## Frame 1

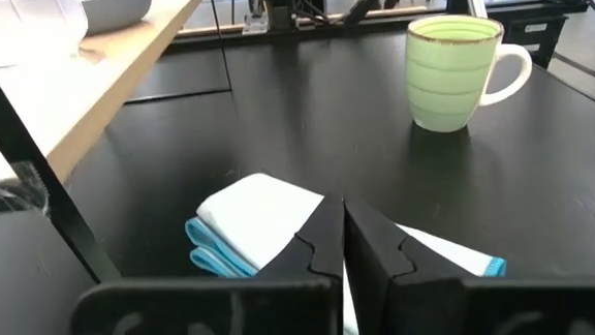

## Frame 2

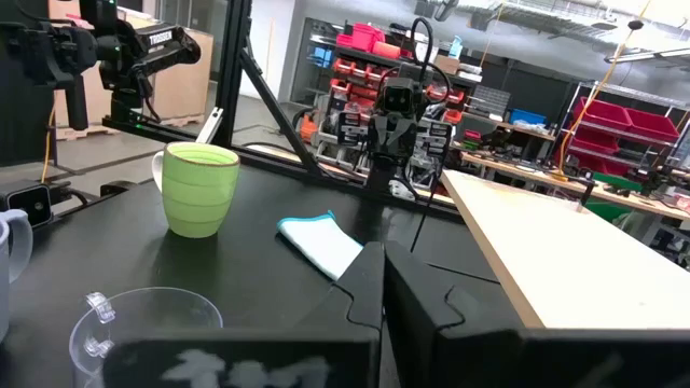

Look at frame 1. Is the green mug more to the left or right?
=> right
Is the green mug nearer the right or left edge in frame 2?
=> left
